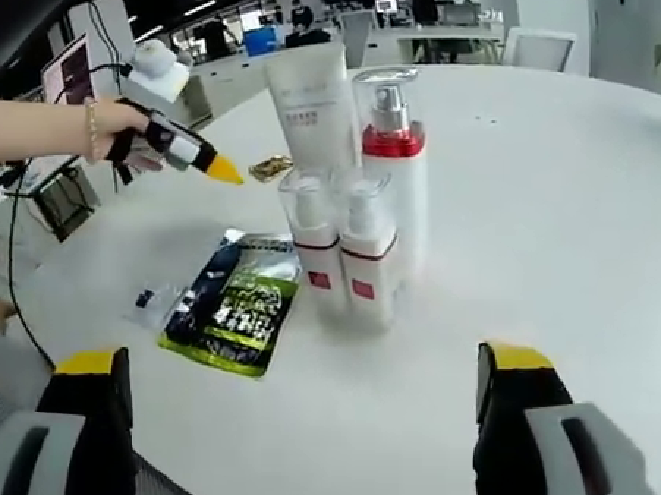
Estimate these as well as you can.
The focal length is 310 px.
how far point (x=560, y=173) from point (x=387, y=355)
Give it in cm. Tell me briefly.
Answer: Roughly 33.8 cm.
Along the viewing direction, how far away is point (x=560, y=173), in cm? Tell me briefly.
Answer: 32.5 cm.
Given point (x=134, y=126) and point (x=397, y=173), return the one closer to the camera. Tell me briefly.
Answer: The closer one is point (x=397, y=173).
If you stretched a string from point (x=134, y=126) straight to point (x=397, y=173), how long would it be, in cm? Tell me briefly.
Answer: The distance is about 28.7 cm.
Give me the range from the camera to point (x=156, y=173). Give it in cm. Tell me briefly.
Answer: Somewhere near 58.2 cm.
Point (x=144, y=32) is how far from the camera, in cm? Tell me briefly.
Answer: 362.4 cm, roughly.
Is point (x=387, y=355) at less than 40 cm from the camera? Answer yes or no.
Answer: yes
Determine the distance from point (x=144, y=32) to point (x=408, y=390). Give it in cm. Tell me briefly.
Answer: Estimated: 598.1 cm.
